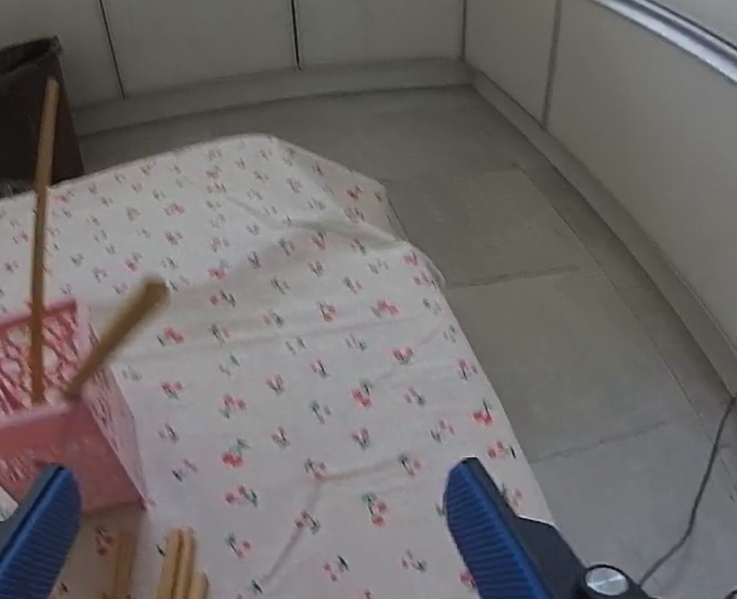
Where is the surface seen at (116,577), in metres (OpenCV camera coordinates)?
(-0.126, 0.145, 0.240)

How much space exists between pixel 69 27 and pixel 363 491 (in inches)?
44.86

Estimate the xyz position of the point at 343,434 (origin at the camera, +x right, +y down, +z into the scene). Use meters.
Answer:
(-0.014, 0.079, 0.319)

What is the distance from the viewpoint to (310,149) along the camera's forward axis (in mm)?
1093

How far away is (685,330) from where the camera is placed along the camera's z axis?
755 millimetres

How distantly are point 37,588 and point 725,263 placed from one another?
0.766 meters

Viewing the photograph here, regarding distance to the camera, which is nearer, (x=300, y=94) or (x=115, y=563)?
(x=115, y=563)

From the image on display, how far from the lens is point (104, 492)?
0.259m

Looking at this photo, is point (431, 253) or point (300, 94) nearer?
point (431, 253)

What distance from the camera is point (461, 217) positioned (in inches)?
36.67

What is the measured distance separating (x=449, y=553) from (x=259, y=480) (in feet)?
0.370

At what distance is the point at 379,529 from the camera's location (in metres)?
0.277

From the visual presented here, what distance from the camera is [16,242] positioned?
1.451 feet

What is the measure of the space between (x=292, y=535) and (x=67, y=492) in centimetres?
19.9

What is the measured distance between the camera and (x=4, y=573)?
6.4 cm

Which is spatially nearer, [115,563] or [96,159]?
[115,563]

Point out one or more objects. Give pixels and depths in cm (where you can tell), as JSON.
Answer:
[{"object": "cable", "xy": [704, 485]}, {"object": "holder", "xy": [45, 417], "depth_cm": 20.3}]

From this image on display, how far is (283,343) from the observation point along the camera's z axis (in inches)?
14.55
